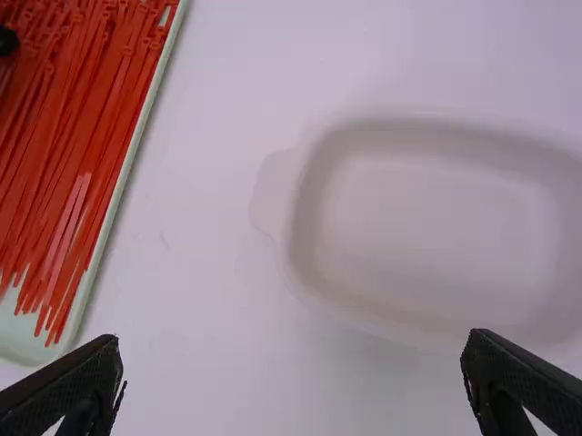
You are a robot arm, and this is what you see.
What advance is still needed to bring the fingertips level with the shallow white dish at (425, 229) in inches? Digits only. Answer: 6.2
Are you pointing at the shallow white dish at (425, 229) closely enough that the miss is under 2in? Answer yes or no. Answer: No.
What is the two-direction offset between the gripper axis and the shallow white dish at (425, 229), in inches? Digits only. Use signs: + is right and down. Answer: 3.7, 1.7
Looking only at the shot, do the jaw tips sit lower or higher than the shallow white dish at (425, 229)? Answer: Lower.
